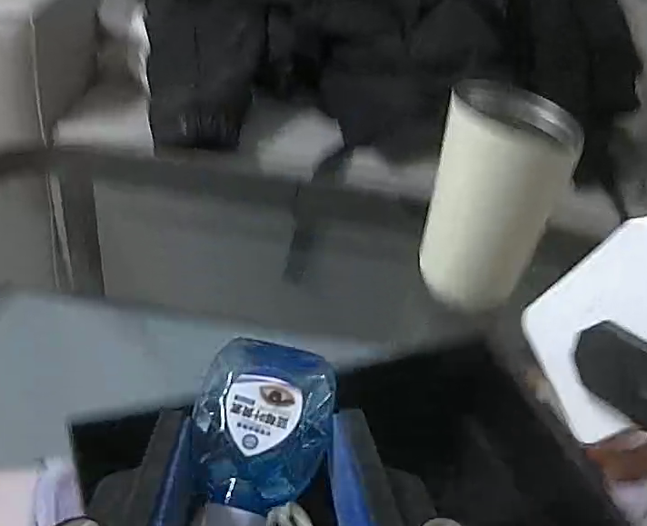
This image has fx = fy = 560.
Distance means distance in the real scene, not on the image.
Q: How far would I have to move to get from the point at (46, 66) to the point at (578, 177) in a straight line?
A: approx. 75.2 cm
Q: Looking at this photo, what's the depth of the point at (467, 421)?
A: approx. 24.2 cm
Q: Of the point at (578, 177) and the point at (127, 425), which lies nearer to the camera?
A: the point at (127, 425)
Q: please estimate depth for the point at (102, 283)
A: approx. 34.0 cm
Q: Estimate how far the point at (127, 425) lies from the point at (598, 366) in the physical scene.
A: approx. 14.2 cm
Q: What distance separates the point at (598, 366) from the camera?
A: approx. 12.4 cm
Q: Judging by depth only, is the point at (46, 66) nearer to the viewer than the point at (177, 4)?
A: yes
